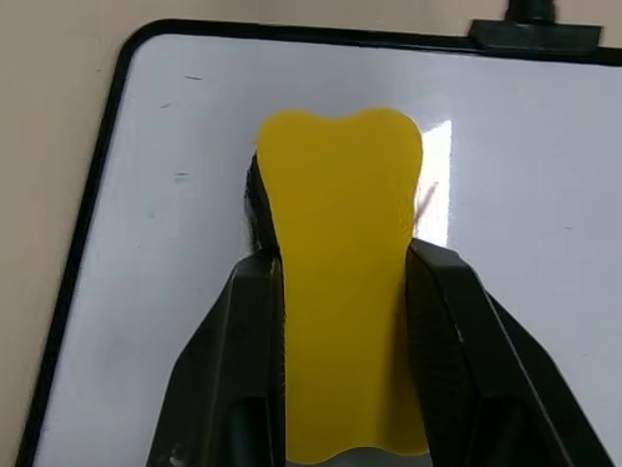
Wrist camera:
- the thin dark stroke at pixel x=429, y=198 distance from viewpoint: 11.3 centimetres
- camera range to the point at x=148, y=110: 11.6 centimetres
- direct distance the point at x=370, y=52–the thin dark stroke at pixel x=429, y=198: 4.1 centimetres
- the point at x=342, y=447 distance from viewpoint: 8.9 centimetres
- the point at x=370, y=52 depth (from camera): 12.4 centimetres
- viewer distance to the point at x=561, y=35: 12.5 centimetres
